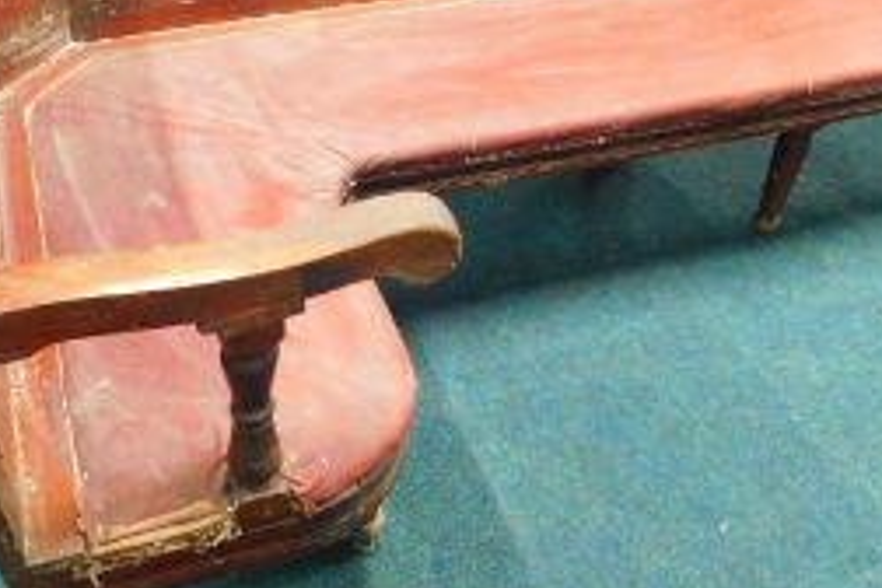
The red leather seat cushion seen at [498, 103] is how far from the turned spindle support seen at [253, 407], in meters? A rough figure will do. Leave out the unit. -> 0.75
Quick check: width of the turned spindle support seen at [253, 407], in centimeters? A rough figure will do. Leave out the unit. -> 4
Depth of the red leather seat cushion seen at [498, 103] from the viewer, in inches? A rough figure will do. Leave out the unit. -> 85
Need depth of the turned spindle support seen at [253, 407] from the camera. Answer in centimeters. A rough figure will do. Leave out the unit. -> 152
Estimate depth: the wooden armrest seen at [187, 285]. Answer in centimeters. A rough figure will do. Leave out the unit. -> 140
